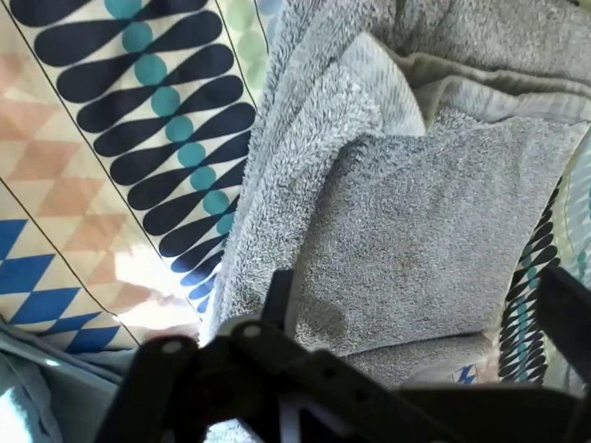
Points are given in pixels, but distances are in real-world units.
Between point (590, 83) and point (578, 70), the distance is 1.2 inches.
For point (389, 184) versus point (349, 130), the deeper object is point (389, 184).
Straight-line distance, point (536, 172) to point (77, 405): 16.6 inches.
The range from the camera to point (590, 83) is 15.5 inches.
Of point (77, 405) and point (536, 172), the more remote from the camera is point (536, 172).
